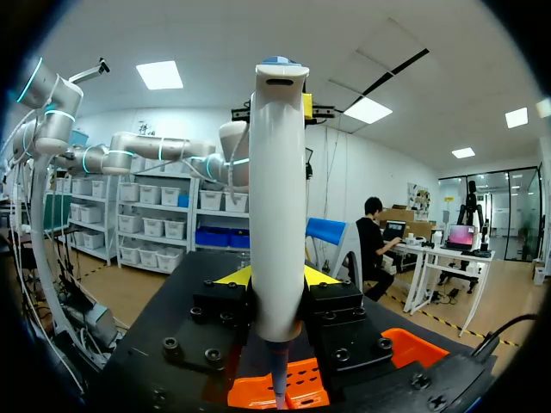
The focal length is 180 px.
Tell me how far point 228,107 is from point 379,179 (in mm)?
3244

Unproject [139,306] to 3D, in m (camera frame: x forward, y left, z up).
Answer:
(1.120, 1.320, -0.995)

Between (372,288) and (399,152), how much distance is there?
3.50 metres

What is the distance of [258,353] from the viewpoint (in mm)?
268

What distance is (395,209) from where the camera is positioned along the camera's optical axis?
3175mm

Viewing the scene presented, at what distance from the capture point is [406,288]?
6.377ft

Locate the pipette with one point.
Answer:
(276, 197)

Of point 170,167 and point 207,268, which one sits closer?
point 207,268

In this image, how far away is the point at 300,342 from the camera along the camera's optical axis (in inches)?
12.22

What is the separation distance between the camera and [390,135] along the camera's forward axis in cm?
300.8

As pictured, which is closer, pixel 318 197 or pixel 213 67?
pixel 213 67

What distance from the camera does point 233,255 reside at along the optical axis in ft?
3.35

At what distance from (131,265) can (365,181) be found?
4.24m

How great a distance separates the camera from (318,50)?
1.33 m

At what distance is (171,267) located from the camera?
6.140 ft

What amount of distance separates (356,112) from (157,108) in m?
3.36

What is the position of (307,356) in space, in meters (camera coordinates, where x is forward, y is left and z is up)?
(0.259, -0.056, -0.306)
